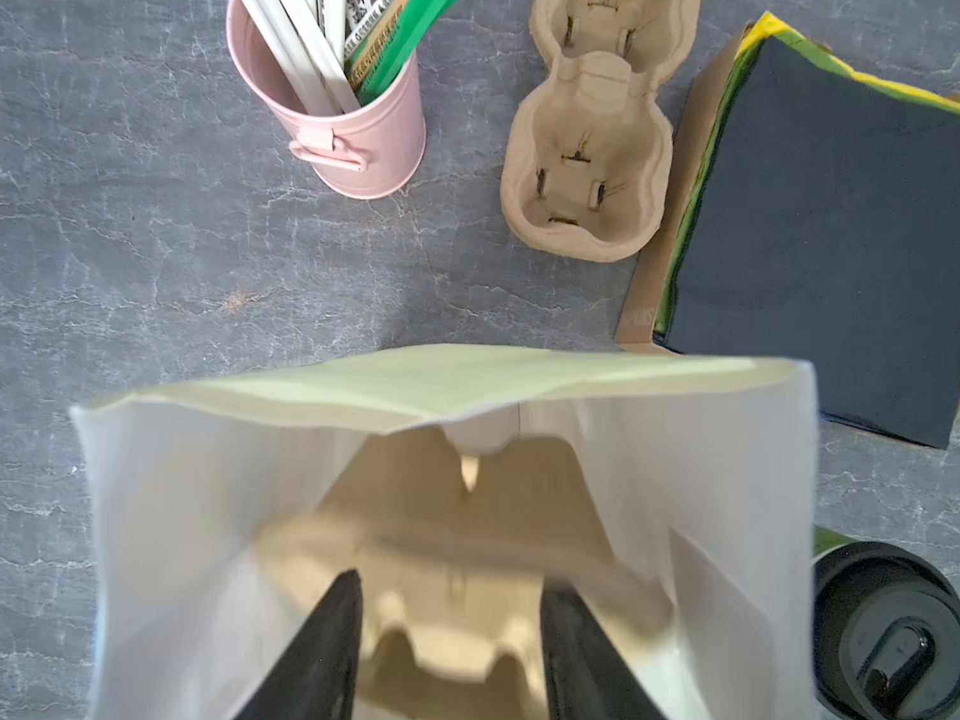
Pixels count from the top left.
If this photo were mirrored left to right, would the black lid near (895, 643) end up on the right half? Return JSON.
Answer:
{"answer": "no"}
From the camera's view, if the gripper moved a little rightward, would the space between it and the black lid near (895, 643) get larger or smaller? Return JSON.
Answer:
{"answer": "smaller"}
